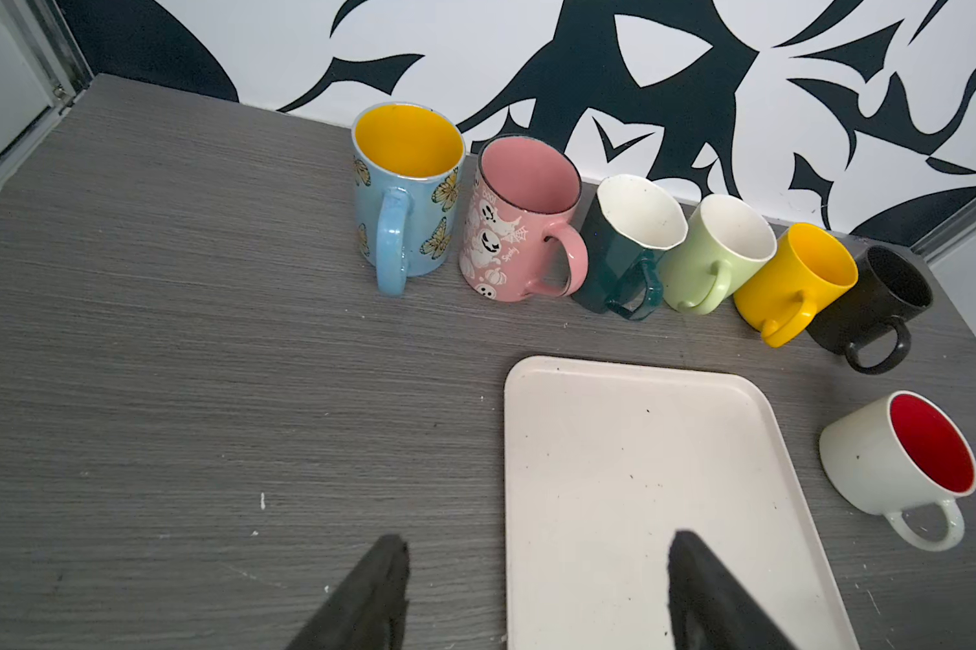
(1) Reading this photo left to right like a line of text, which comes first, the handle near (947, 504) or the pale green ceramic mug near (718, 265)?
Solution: The pale green ceramic mug
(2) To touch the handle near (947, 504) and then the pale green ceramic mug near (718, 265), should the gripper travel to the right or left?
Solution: Left
